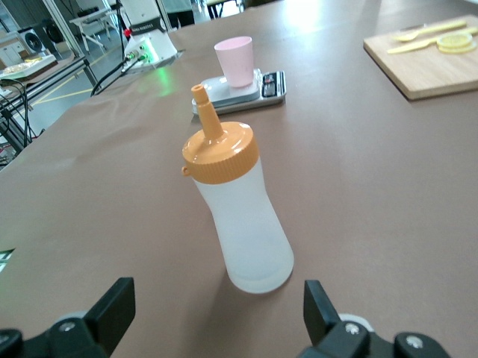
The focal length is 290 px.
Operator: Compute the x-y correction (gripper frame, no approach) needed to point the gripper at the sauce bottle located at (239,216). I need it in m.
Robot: right by 0.010 m / up by 0.026 m
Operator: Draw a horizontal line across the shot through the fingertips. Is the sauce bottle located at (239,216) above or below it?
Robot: above
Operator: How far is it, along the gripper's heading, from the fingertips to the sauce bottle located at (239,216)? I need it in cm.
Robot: 5.6 cm
